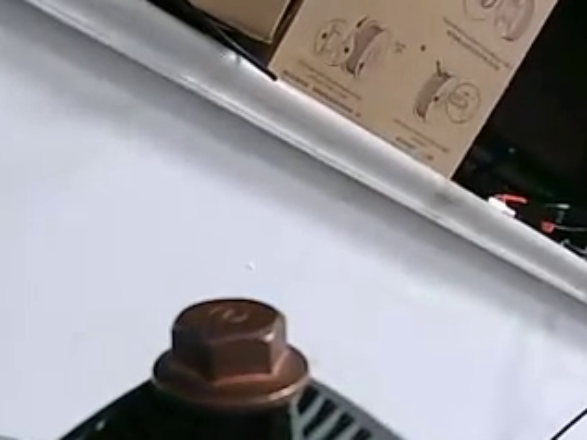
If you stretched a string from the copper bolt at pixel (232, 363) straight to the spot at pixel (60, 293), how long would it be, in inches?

15.3 inches

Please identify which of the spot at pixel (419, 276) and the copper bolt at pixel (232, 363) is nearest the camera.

the copper bolt at pixel (232, 363)

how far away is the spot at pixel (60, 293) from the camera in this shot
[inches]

18.7 inches

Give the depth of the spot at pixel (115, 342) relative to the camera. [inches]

19.9 inches

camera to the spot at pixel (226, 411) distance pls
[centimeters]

10.7 centimeters

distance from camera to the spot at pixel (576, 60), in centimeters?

81.4 centimeters

